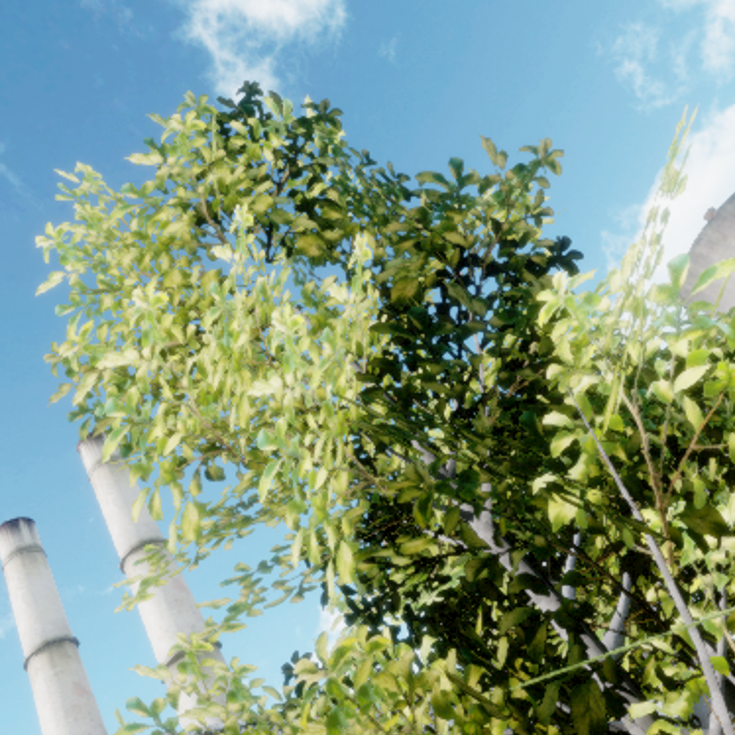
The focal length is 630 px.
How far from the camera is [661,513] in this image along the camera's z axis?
220 cm

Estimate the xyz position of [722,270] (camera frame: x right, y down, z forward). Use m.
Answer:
(1.30, -0.36, 2.13)

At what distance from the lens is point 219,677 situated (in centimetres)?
366

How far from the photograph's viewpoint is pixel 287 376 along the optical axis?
3.27 meters

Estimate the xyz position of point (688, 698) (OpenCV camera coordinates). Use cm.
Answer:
(155, 159, 287)

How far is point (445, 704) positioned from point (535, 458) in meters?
2.49

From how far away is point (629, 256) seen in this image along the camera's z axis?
2443 mm

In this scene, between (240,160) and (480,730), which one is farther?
(240,160)

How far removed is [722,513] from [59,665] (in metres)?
37.5

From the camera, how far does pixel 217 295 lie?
10.4ft

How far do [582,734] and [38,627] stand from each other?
38.9 meters

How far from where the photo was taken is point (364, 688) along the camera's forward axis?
3101mm

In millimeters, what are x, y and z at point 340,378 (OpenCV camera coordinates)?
(-118, 51, 3470)

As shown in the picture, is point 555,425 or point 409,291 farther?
point 409,291

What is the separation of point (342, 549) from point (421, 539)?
47 cm

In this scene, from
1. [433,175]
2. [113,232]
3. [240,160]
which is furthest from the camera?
[240,160]

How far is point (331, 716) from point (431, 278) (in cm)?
236

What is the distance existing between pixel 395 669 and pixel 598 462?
2.14m

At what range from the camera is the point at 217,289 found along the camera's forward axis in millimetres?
3175

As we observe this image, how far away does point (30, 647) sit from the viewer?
113ft

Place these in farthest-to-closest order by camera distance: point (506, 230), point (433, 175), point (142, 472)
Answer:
point (506, 230)
point (433, 175)
point (142, 472)

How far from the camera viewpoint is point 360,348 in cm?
418

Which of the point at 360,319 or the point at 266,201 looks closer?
the point at 360,319
